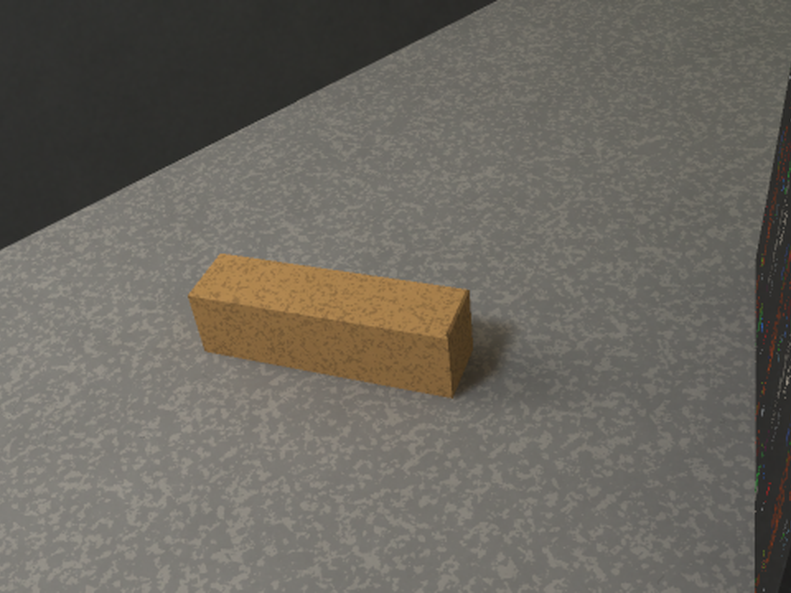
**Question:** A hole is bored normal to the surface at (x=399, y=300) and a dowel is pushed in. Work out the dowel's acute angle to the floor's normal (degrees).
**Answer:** 0 deg

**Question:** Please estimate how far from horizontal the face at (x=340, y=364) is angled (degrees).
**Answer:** 90 deg

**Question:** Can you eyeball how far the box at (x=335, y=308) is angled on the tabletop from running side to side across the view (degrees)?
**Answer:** 20 deg

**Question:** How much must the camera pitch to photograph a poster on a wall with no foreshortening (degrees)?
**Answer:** 40 deg

